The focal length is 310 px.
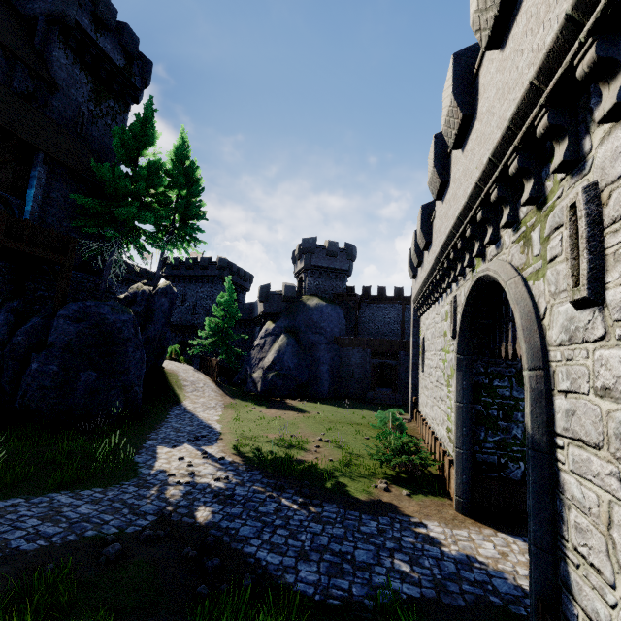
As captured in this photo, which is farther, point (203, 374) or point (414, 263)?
point (203, 374)

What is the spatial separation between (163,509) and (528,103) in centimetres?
1155

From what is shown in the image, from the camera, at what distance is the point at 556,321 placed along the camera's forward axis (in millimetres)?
4578

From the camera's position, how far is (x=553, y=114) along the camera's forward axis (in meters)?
4.30

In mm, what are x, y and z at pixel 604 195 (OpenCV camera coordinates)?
(3467, -1358, 3668)

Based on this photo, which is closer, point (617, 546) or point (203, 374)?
point (617, 546)

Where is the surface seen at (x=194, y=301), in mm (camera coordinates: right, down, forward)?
(-17983, -1430, 48156)

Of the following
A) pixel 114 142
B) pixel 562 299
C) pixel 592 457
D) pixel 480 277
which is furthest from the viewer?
pixel 114 142

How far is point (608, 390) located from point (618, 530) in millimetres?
1433

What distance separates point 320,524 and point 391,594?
2667mm

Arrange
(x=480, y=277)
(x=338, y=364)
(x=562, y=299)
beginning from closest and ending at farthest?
(x=562, y=299) < (x=480, y=277) < (x=338, y=364)

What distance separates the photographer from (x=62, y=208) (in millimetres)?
17984

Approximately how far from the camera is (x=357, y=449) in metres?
14.4

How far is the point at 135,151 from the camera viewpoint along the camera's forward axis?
1961 centimetres

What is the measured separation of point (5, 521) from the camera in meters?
6.41

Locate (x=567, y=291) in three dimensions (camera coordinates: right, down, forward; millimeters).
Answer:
(3584, -264, 4336)

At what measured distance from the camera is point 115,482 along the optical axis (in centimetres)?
946

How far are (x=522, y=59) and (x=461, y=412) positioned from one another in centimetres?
842

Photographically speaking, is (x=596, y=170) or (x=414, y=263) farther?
(x=414, y=263)

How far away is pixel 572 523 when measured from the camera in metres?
4.02

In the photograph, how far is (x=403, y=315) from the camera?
3684cm

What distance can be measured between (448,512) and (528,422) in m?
5.92

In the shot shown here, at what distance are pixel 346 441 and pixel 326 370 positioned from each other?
14202 mm
